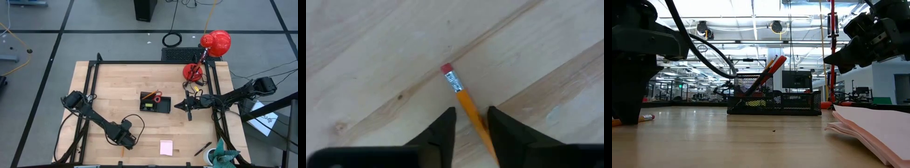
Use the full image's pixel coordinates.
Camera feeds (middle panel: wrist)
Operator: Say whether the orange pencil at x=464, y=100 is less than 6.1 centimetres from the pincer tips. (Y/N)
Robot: Y
